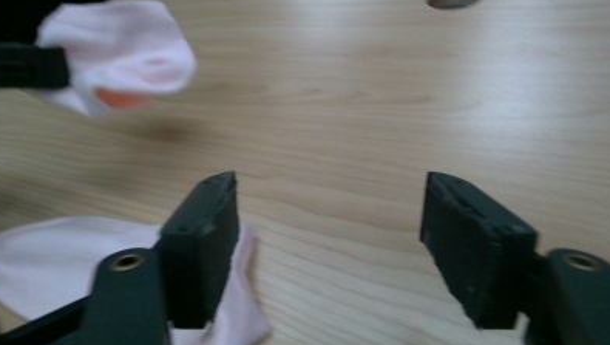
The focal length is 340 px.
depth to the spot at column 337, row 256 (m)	0.171
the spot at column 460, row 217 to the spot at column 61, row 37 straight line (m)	0.229
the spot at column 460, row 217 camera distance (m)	0.078
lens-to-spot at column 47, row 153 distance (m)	0.291
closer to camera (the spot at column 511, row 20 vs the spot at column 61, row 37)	spot at column 61, row 37
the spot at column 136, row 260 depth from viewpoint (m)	0.068
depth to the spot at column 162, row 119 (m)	0.290
